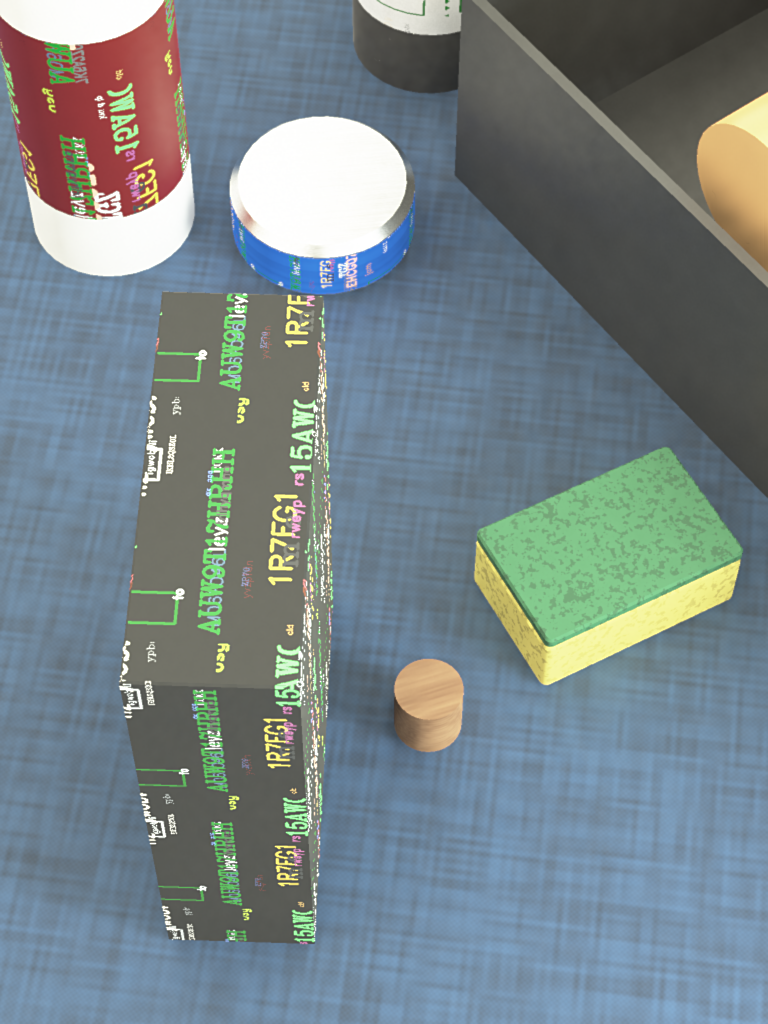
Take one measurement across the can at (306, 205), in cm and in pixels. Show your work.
True size ~ 8.3 cm
Edge pixels: (231, 205), (414, 205)
Apparent size = 414 - 231 = 183 px
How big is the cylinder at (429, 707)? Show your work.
True size ~ 3.8 cm
Edge pixels: (429, 659), (429, 751)
Apparent size = 751 - 659 = 92 px
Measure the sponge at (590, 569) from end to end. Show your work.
True size ~ 10.0 cm
Edge pixels: (497, 614), (715, 511)
Apparent size = sqrt((715 - 497)**2 + (614 - 511)**2) = 241 px
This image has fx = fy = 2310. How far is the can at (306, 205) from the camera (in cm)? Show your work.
Depth = focal length * true size / apparent size = 2310 * 8.3 / 183 = 104.8 cm
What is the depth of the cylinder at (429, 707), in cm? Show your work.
Depth = focal length * true size / apparent size = 2310 * 3.8 / 92 = 95.4 cm
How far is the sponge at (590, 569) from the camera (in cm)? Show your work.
Depth = focal length * true size / apparent size = 2310 * 10.0 / 241 = 95.9 cm
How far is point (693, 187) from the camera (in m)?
1.097
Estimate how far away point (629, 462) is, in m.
0.969
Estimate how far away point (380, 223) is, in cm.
104.2
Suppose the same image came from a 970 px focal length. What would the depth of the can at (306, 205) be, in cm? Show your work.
Depth = focal length * true size / apparent size = 970 * 8.3 / 183 = 44.0 cm
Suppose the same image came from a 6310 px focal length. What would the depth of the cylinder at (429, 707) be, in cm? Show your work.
Depth = focal length * true size / apparent size = 6310 * 3.8 / 92 = 260.6 cm
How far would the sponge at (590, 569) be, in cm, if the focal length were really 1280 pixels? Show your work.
Depth = focal length * true size / apparent size = 1280 * 10.0 / 241 = 53.1 cm
